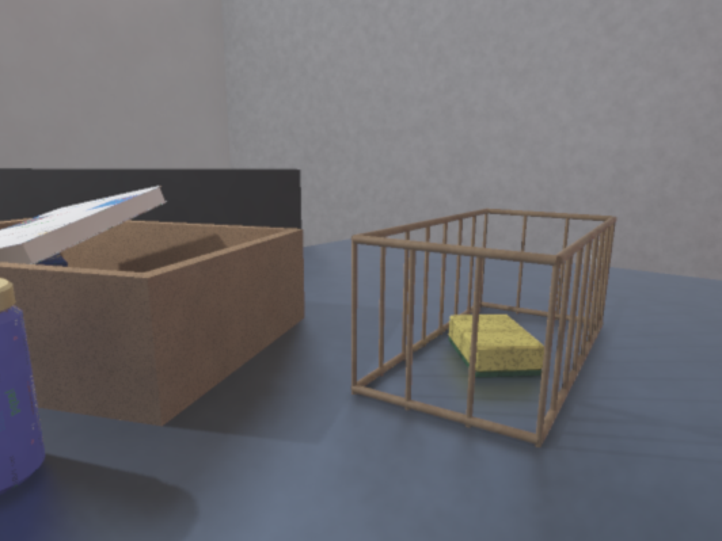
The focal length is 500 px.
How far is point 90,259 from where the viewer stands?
740 mm

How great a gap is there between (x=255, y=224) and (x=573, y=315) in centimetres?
112.9

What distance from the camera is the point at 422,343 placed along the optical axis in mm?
564

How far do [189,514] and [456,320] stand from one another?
352 millimetres

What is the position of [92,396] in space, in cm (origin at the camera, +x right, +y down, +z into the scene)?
(-21.6, 10.2, 41.2)

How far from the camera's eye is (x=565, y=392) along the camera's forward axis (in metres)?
0.44

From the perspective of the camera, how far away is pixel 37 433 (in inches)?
13.24

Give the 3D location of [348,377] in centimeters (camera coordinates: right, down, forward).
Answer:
(-1.2, 10.5, 48.9)

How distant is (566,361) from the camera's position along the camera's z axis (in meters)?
0.44

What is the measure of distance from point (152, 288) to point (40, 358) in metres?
0.13

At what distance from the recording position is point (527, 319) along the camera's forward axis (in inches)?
26.70

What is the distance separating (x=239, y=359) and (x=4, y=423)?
223mm

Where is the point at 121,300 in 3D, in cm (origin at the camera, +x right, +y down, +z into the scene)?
(-17.9, 2.3, 38.5)

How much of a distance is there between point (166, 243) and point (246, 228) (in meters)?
0.12

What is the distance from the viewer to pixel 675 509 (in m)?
0.30

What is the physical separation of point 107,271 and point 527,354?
0.38m

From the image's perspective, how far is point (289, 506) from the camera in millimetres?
304

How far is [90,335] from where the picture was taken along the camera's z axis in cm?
40.0
